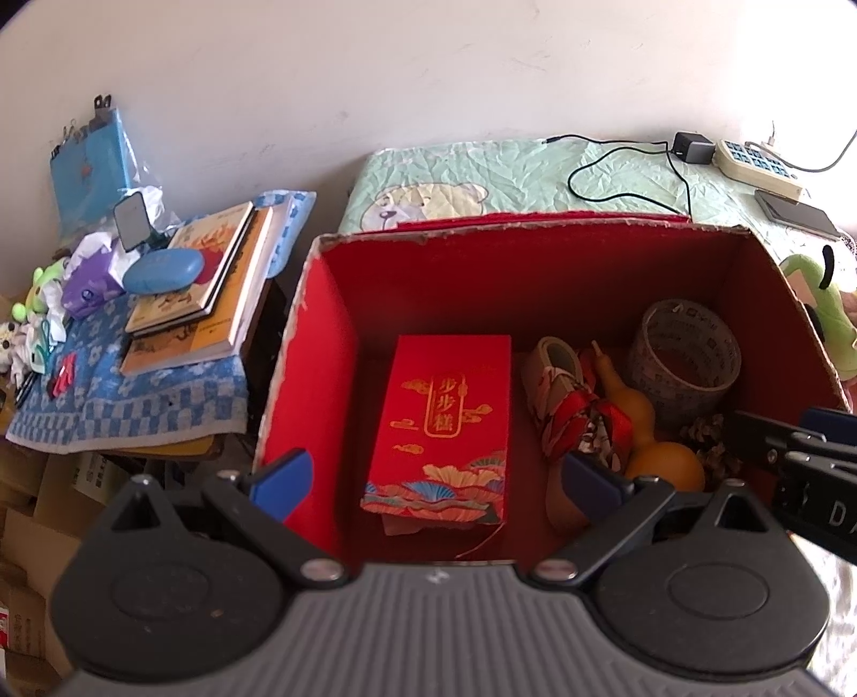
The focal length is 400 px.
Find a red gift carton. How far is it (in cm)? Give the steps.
Pixel: (438, 460)
Edges: (378, 431), (507, 437)
Apparent size = sqrt((507 - 378)**2 + (437 - 431)**2) = 129 px
Actual size ~ 8.0 cm
Depth = focal length * actual size / apparent size = 400 * 8.0 / 129 = 24.8 cm
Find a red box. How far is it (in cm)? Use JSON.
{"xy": [578, 281], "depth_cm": 25.5}
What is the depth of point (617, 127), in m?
0.52
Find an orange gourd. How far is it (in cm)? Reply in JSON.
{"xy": [670, 460], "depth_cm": 20.4}
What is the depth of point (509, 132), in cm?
55.0
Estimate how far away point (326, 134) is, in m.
0.55
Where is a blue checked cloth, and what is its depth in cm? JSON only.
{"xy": [108, 410], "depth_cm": 34.8}
